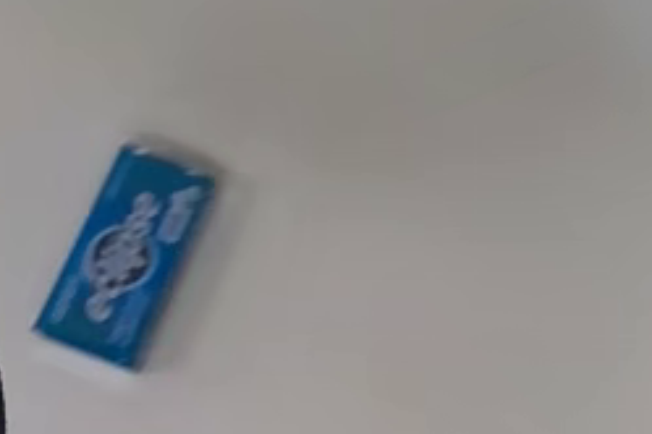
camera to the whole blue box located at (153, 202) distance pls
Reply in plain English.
The depth of the whole blue box located at (153, 202) is 38.4 cm.
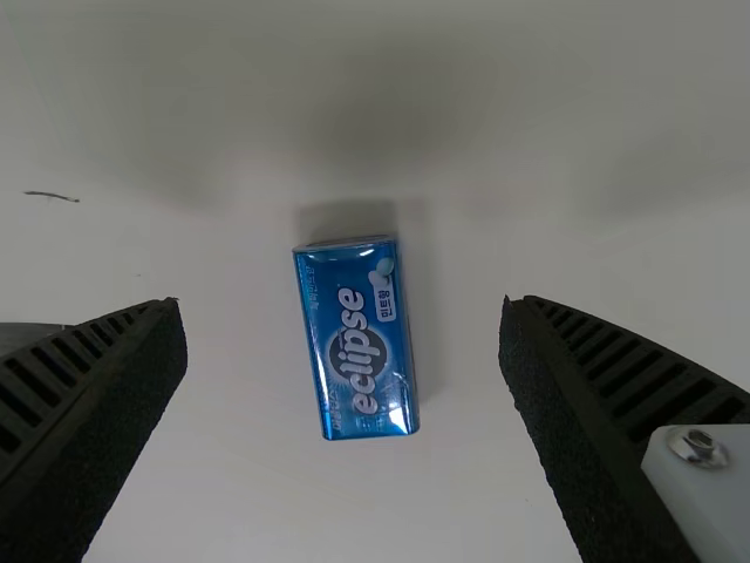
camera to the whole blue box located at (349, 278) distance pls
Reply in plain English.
The depth of the whole blue box located at (349, 278) is 16.9 cm.
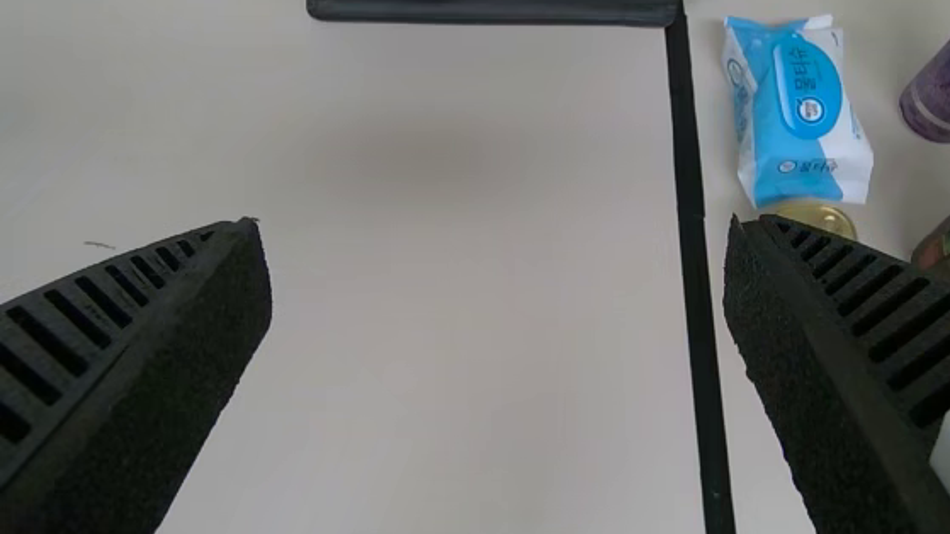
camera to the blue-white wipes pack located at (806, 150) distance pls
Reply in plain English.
The depth of the blue-white wipes pack located at (806, 150) is 44.5 cm.
